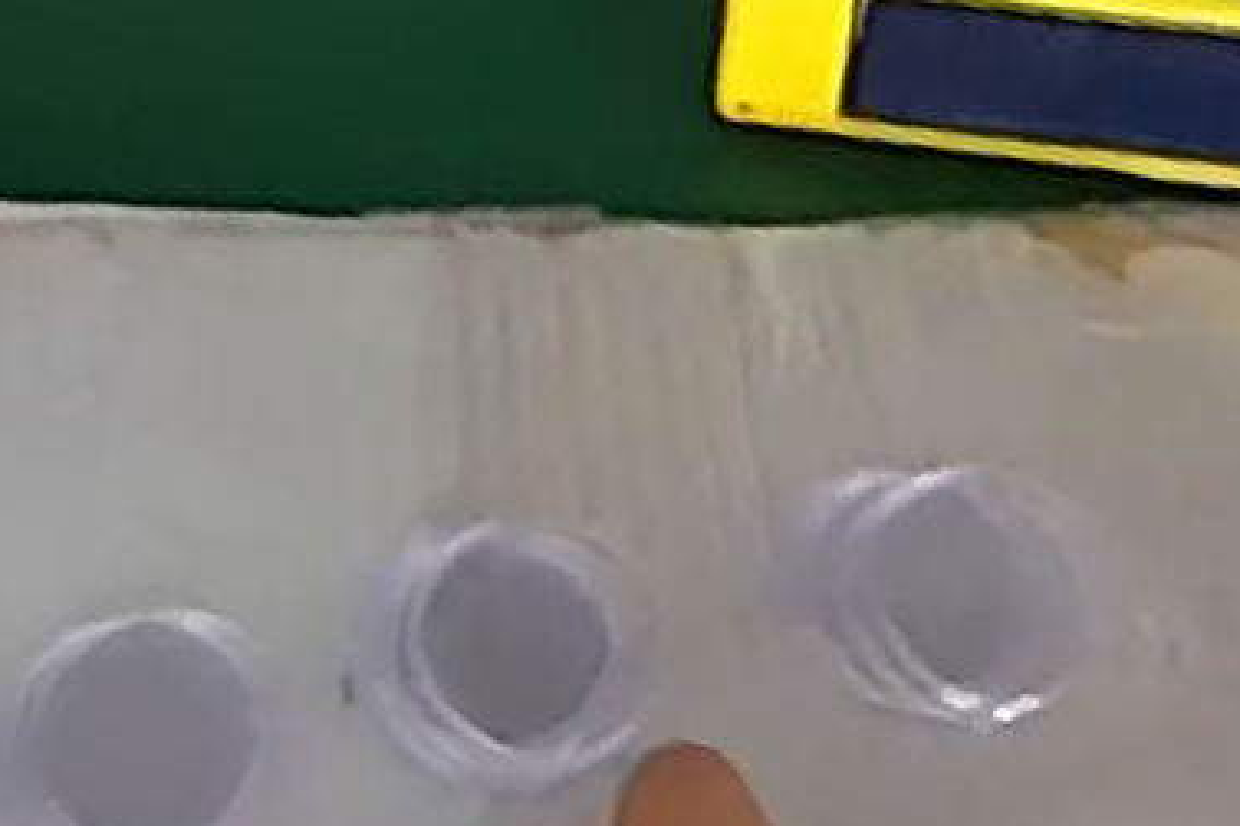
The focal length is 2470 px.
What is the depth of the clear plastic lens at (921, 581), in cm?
44.3
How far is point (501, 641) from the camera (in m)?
0.422
